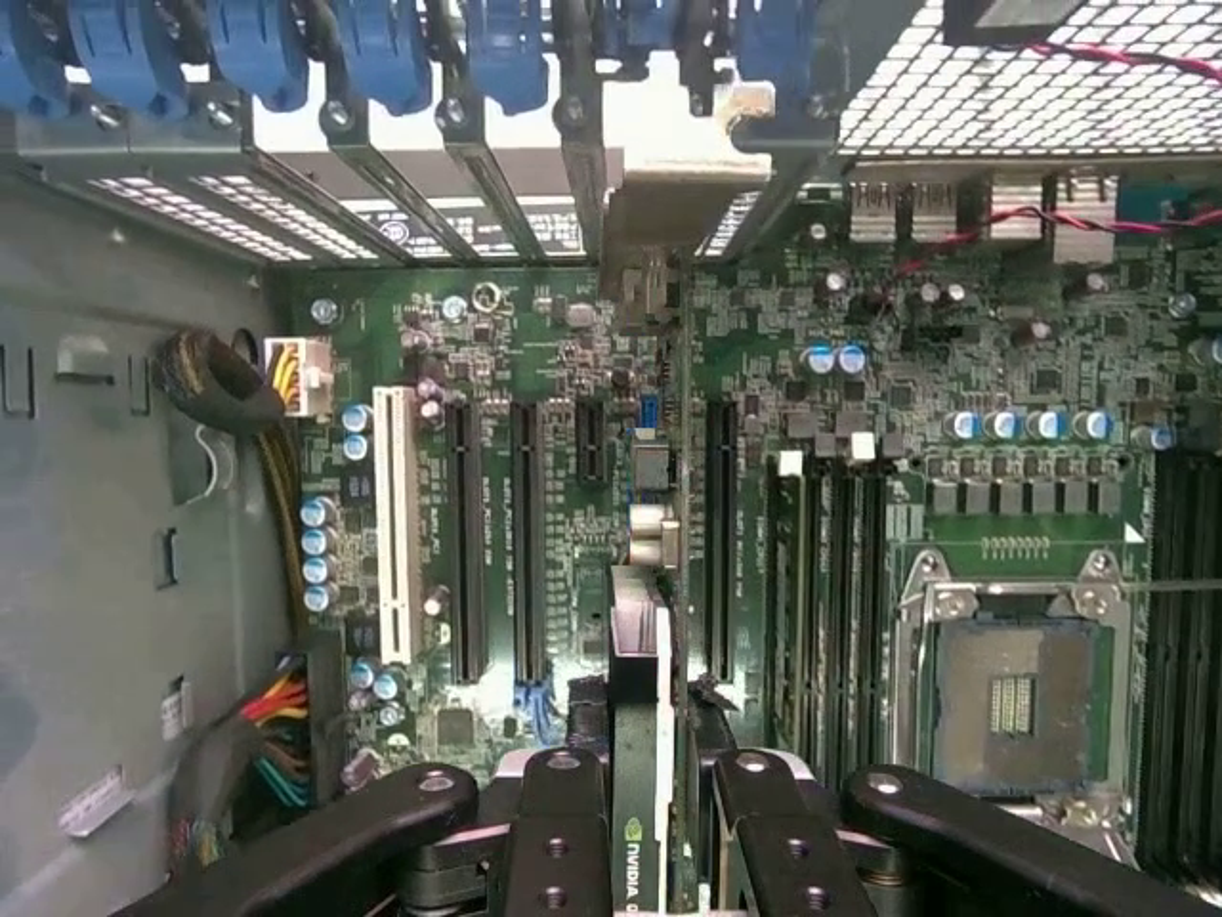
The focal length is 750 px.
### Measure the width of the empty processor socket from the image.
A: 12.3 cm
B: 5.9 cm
B

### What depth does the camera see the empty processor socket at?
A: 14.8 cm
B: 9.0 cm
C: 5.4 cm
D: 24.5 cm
D

